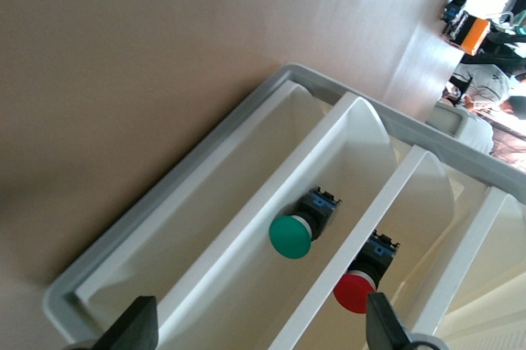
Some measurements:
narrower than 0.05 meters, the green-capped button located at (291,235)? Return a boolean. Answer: True
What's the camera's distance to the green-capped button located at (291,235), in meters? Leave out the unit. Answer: 0.295
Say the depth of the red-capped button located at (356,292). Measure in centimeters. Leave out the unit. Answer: 28.2
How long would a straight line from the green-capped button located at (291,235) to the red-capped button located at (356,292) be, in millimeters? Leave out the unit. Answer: 68
